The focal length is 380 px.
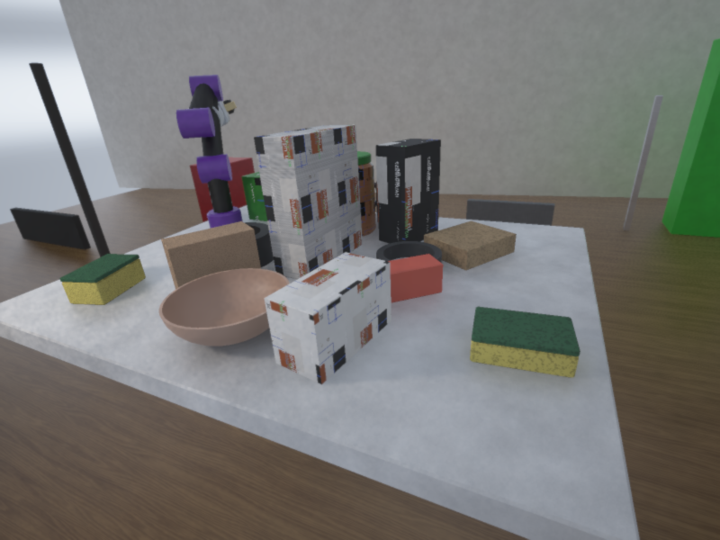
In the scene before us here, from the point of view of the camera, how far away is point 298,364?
36.1 cm

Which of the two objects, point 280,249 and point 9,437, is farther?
point 9,437

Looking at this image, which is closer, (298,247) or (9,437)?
(298,247)

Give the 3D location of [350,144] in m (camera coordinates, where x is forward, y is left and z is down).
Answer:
(0.587, 0.015, -0.193)

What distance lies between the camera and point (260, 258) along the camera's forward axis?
0.601 metres

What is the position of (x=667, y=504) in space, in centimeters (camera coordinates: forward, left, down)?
(97.9, -78.9, 60.2)

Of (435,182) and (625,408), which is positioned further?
(625,408)

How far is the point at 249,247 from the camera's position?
528mm

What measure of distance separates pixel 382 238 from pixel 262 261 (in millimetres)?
212

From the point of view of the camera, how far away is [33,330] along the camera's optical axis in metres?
0.469

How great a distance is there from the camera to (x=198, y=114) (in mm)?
704

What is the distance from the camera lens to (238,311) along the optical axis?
1.556ft

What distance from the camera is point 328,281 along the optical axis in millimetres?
376

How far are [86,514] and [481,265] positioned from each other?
1241 mm

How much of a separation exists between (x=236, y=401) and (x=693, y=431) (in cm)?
146.1

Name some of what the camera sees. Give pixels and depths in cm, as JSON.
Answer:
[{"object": "box", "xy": [329, 314], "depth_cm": 33.9}, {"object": "bowl", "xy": [221, 306], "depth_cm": 47.9}, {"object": "sponge", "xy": [103, 279], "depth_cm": 51.5}]

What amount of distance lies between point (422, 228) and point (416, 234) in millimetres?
19

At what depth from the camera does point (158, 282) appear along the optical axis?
1.896 feet
